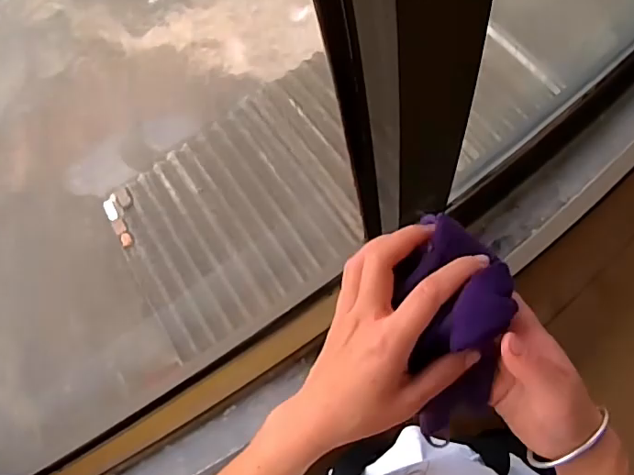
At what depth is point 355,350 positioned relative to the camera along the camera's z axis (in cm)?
35.4

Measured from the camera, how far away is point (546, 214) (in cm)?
81.9

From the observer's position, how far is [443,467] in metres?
0.460

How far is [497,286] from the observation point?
34.1cm

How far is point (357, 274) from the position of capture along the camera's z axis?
0.366m

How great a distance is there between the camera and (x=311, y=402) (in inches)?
14.06
